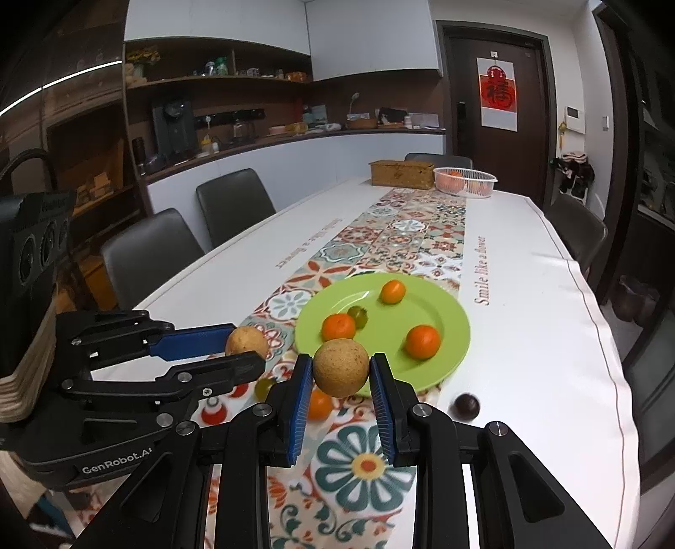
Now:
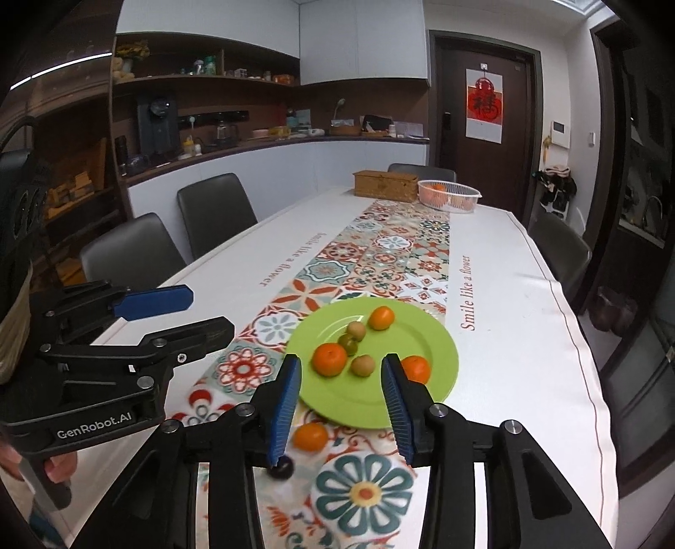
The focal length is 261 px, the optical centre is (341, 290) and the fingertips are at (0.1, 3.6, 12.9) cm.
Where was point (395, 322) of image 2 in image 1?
[407, 296]
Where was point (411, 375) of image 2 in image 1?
[418, 345]
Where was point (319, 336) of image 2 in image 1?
[330, 310]
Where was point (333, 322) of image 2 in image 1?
[345, 297]
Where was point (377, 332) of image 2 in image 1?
[388, 306]
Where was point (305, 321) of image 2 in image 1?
[317, 297]
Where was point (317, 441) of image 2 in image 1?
[321, 409]
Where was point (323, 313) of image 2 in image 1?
[336, 290]
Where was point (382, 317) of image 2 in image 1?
[393, 290]
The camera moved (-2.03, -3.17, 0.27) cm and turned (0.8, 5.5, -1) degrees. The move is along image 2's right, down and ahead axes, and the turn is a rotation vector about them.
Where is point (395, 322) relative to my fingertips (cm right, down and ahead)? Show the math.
Match in image 1: (407, 296)
Lens distortion: small
Corrected for the turn = (407, 296) rotated by (-0.8, -5.5, 1) degrees = (381, 300)
Shift in y = 300 - 322 = -22 px
Pixels from centre = 300 - 290 = 10 px
Depth = (focal length · move down - pixels from centre · move ahead) / shift = (261 · (-3.17) - 10 · 0.27) / (-22) = (-827.37 - 2.7) / (-22) = -830.07 / (-22) = 37.7 cm
Right of the camera = (x - centre x) · depth / focal length = (395 - 341) · 37.7 / 261 = 7.8 cm
Down from the camera = (y - centre y) · depth / focal length = (322 - 290) · 37.7 / 261 = 4.6 cm
From the fingertips = (right, down, depth) - fingertips = (7.8, 4.6, 37.7) - (0.1, 3.6, 12.9) = (7.7, 1.0, 24.8) cm
If I closed now, would that point be between the fingertips? no
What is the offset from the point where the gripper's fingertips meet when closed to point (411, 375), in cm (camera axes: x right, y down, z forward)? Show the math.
Match in image 1: (418, 345)
Lens distortion: too large to triangulate
Estimated depth ≈ 27.0 cm
Right of the camera ≈ 7.7 cm
Down from the camera ≈ 9.4 cm
From the fingertips = (right, down, depth) - fingertips = (7.7, 9.4, 27.0) - (0.1, 3.6, 12.9) = (7.6, 5.8, 14.1) cm
If I closed now, would that point be between the fingertips? no
